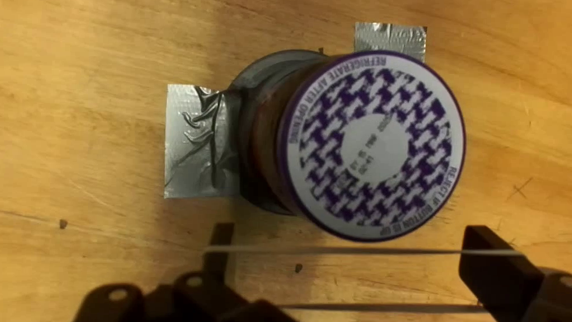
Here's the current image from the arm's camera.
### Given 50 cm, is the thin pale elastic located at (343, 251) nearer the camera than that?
yes

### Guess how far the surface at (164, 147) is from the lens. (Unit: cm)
26.3 cm

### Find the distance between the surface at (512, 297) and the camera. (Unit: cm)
12.9 cm

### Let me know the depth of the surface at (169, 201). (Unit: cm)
26.7 cm

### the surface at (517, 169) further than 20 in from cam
no

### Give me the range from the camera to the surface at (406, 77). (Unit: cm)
14.8 cm

